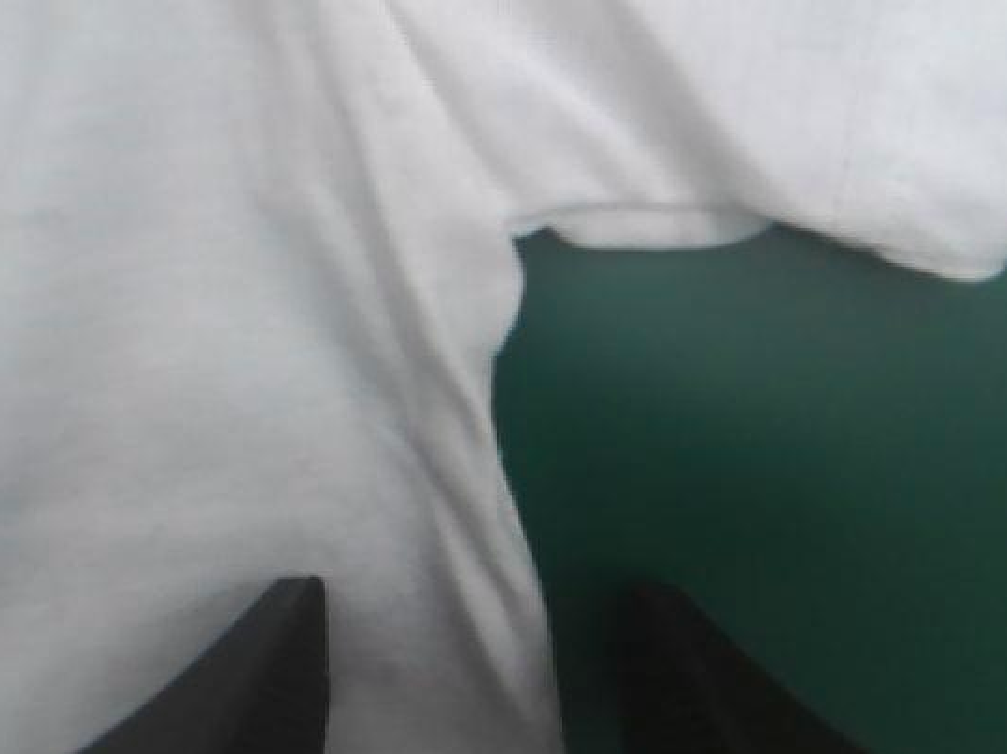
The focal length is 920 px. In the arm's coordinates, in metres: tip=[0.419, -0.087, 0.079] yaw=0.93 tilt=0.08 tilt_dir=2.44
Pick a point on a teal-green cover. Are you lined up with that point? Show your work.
Teal-green cover: at (806, 409)
Going straight down, the gripper lands at: (474, 618)
Gap right in the picture: about 0.044 m
Gap up in the picture: about 0.031 m
Picture right, in the arm's axes = (cos(yaw), sin(yaw)) = (cos(0.93), sin(0.93)) = (0.598, 0.802)
Picture up, in the arm's axes = (-sin(yaw), cos(yaw)) = (-0.802, 0.598)
Move = gap right * picture right + gap up * picture up = 0.044 * (0.598, 0.802) + 0.031 * (-0.802, 0.598) = (0.001, 0.054) m
Target = tip + move = (0.419, -0.087) + (0.001, 0.054) = (0.420, -0.033) m
Length of the move = sqrt(0.001^2 + 0.054^2) = 0.054 m
Lined up (within 0.02 m)? 0.054 >= 0.02, so no
